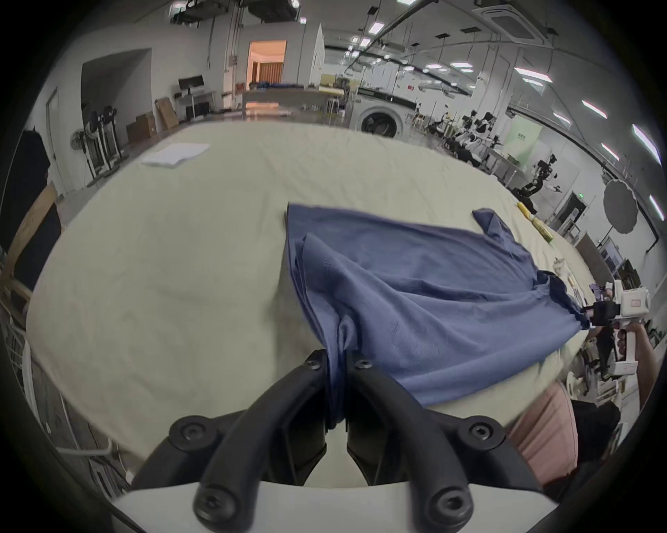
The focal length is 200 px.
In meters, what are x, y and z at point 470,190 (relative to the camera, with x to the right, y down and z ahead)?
(0.521, -0.292, 0.599)

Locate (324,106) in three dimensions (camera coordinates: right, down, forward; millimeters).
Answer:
(-84, -1395, 1330)

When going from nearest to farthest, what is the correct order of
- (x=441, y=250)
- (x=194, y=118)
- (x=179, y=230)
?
(x=179, y=230) < (x=441, y=250) < (x=194, y=118)

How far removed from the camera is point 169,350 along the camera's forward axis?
0.469 ft

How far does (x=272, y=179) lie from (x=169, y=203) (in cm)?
21.4

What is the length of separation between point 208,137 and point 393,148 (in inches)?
29.16

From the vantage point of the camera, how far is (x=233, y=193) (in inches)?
12.47

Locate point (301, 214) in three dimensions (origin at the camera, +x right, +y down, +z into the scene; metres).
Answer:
(-0.051, -0.082, 0.297)

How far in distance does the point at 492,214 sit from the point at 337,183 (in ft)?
1.420

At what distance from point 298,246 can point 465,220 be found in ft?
1.431

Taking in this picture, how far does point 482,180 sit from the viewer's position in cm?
79.2

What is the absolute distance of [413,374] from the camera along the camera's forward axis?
0.449 ft

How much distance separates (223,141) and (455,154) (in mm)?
5289

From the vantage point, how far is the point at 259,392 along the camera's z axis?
147mm

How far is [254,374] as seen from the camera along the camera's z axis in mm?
156

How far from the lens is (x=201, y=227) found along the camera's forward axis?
0.254 metres

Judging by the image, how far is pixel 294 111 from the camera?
13.885 feet

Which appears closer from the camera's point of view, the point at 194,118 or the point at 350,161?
the point at 350,161

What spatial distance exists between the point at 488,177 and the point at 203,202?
4.946 ft

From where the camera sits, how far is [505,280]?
23.3 centimetres

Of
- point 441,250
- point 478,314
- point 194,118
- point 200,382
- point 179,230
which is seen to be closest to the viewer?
point 200,382

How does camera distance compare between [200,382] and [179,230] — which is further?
[179,230]
